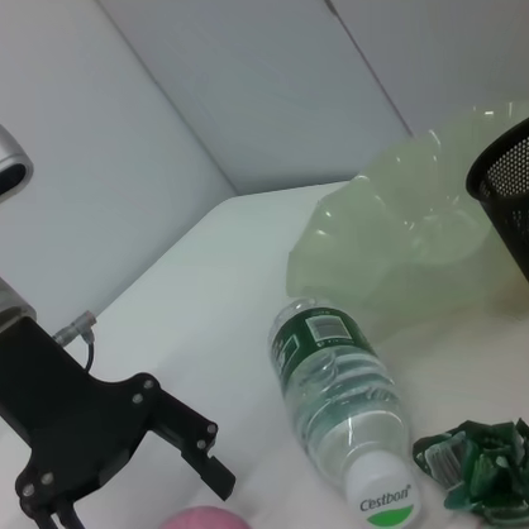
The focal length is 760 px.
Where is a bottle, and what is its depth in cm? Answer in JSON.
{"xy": [343, 403], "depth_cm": 38.1}
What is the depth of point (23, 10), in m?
0.906
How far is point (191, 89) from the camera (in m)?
0.925
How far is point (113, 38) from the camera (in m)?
0.961
